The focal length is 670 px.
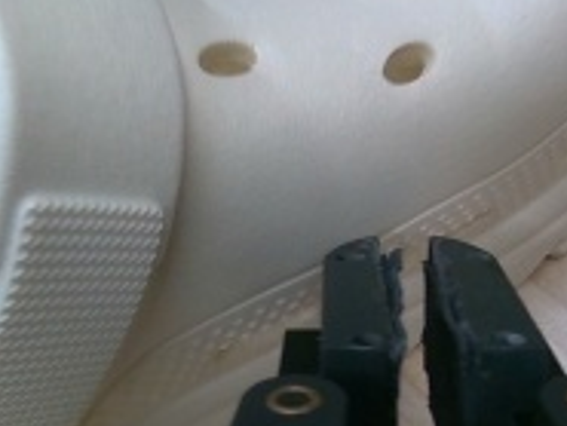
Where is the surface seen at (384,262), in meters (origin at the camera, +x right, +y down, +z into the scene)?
(0.015, 0.007, 0.095)

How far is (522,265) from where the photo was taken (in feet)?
0.432

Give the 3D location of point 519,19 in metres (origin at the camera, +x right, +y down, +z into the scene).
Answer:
(0.037, -0.030, 0.103)

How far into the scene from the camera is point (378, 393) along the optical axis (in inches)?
2.96

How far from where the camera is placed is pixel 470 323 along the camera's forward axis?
0.079 metres

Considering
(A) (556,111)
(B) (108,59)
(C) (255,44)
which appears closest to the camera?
(B) (108,59)

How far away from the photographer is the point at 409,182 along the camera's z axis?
97 mm

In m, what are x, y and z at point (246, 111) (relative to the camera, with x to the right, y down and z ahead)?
(-0.005, -0.014, 0.098)

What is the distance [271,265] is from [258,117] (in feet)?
0.071

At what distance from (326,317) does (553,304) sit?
7.9cm

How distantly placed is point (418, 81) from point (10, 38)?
5.5cm

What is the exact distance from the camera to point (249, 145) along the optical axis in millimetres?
101

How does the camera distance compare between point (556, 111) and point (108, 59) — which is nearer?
point (108, 59)

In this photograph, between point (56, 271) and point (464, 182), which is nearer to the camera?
point (56, 271)

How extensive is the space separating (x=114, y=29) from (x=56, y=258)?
0.026 metres

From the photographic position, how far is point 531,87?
0.105 m

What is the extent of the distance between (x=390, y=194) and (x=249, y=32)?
0.030 metres

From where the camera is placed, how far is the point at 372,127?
9.2 cm

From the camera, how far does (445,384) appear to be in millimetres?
82

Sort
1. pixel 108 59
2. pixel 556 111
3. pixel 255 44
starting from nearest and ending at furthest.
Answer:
pixel 108 59 → pixel 255 44 → pixel 556 111

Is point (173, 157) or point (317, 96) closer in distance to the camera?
point (173, 157)

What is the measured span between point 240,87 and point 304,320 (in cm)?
3.3

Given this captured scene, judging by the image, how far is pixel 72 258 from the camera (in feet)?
0.257
